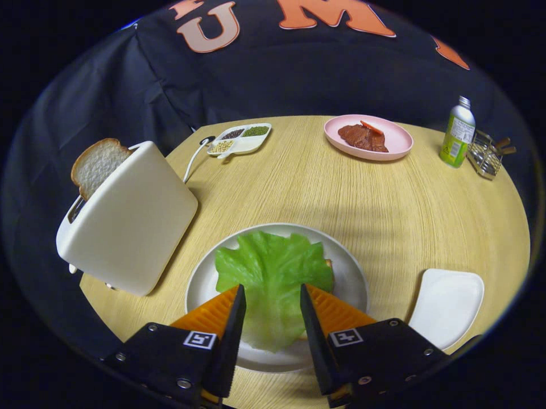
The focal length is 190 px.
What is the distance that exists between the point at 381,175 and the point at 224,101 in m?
0.786

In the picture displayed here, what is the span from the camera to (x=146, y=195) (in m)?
0.205

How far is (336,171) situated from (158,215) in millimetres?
304

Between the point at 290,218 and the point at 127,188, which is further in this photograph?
the point at 290,218

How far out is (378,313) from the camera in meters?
0.148

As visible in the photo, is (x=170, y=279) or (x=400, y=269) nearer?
(x=400, y=269)

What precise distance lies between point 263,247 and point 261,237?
1.6 cm

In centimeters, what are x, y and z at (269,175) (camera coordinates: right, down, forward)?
(-0.7, -6.3, 35.5)

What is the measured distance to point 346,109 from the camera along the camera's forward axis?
1.752 feet

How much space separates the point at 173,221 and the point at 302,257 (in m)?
0.200

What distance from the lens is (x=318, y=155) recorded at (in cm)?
36.5

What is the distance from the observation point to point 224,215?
31.1 cm

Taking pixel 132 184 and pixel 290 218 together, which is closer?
pixel 132 184

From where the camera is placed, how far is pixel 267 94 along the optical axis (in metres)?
0.618

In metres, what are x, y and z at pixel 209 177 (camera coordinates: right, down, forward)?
(-0.143, -0.071, 0.403)

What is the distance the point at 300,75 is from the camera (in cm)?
49.1

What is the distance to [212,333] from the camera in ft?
0.232
